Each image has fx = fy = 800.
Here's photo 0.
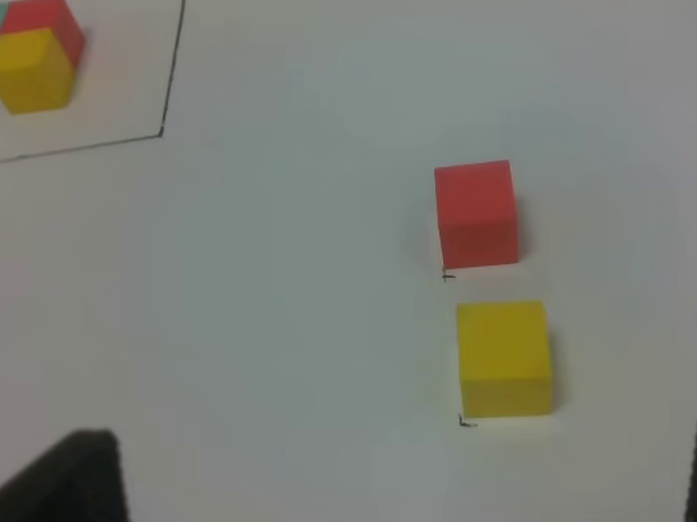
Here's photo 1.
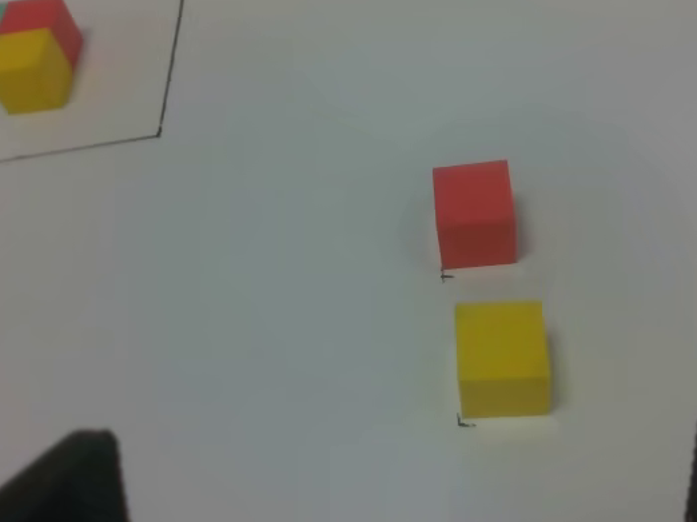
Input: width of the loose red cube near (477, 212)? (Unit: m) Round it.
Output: 0.04 m.
